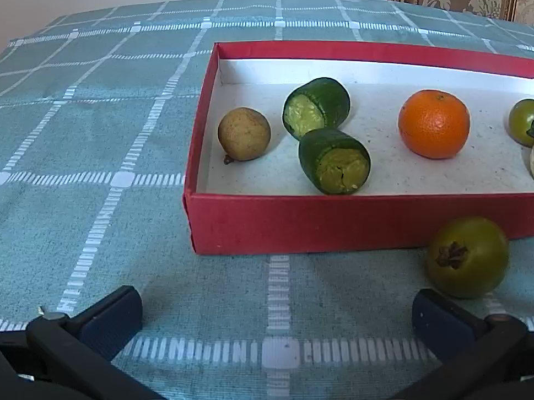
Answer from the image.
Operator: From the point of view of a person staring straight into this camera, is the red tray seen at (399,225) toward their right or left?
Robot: left
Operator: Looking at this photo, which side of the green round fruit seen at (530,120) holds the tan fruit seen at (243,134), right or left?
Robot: left
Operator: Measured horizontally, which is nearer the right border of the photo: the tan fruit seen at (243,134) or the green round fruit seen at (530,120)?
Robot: the green round fruit
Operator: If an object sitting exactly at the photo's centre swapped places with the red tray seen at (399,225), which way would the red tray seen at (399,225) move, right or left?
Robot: left
